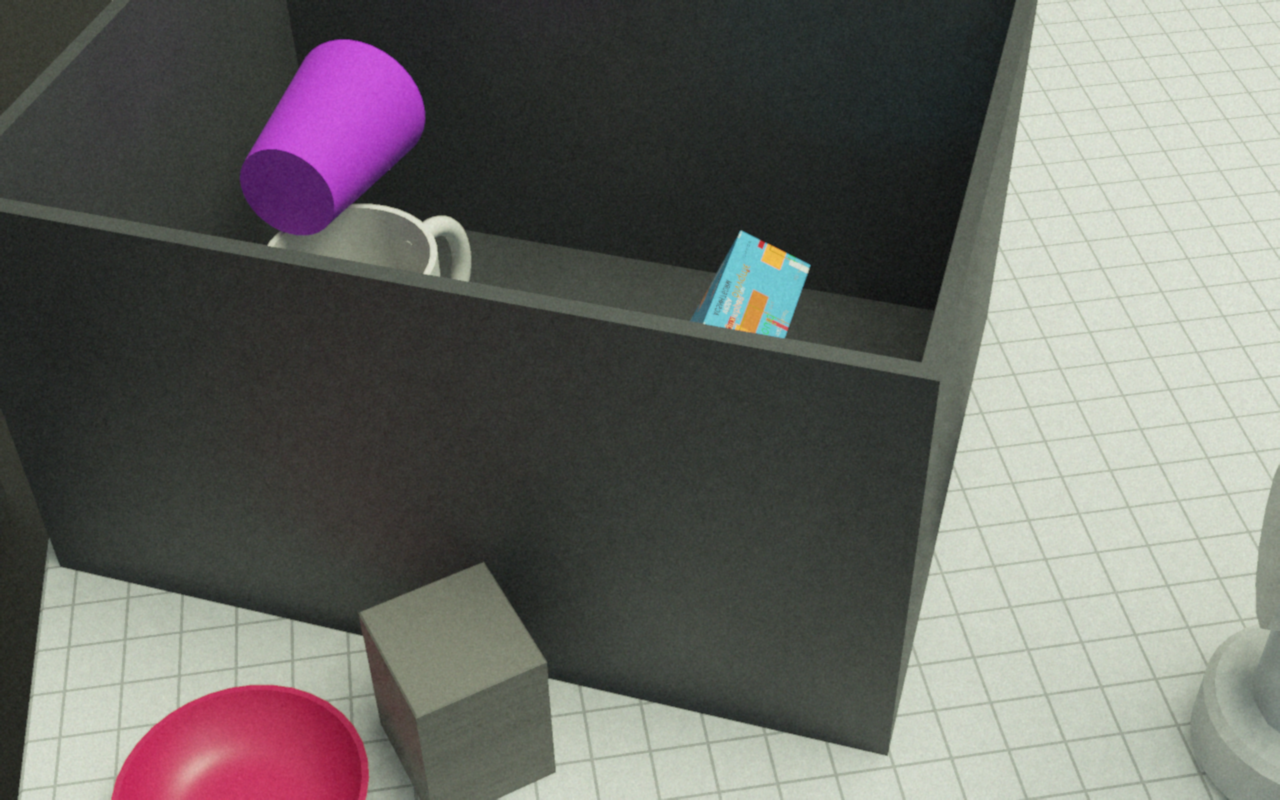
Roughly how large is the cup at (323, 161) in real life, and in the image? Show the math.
Actual span ≈ 10.4 cm
Endpoints: (283, 231), (387, 55)
Span in the image = √((387 − 283)² + (231 − 55)²) = 204 px
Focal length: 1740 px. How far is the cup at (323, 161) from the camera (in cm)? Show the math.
Depth = focal length × actual span / span in the image = 1740 × 10.4 / 204 = 88.7 cm
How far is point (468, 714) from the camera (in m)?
0.687
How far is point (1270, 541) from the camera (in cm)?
67.7
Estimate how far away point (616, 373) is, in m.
0.638
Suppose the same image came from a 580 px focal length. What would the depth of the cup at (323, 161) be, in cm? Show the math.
Depth = focal length × actual span / span in the image = 580 × 10.4 / 204 = 29.6 cm
